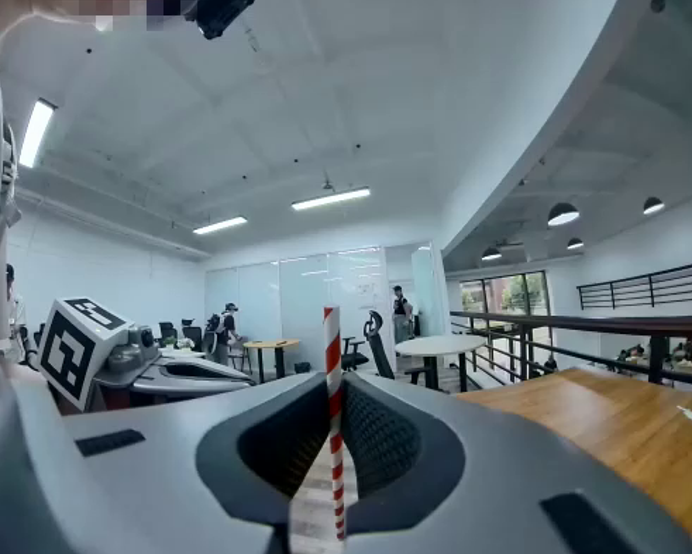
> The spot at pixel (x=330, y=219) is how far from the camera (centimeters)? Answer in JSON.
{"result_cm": 442.9}
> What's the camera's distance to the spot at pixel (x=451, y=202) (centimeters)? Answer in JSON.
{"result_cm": 293.0}
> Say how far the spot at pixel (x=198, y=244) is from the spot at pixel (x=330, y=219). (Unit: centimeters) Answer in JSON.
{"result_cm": 353.5}
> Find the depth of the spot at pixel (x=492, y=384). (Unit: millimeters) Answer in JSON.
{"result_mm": 2193}
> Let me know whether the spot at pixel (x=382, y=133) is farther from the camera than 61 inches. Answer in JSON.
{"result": true}
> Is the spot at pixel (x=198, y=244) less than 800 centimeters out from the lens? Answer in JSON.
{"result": true}
